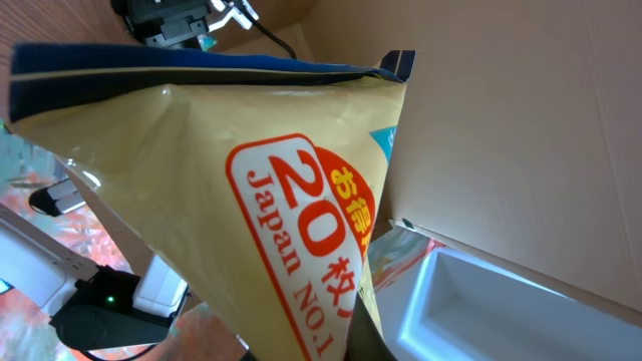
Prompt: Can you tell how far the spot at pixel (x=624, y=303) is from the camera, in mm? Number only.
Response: 510

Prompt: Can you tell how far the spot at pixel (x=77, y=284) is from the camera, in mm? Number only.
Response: 392

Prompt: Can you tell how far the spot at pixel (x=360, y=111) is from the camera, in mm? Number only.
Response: 92

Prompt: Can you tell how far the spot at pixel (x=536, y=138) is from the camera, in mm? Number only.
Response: 506

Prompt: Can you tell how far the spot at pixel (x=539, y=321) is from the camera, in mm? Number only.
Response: 1165

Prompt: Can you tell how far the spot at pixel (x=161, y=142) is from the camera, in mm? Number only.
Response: 69

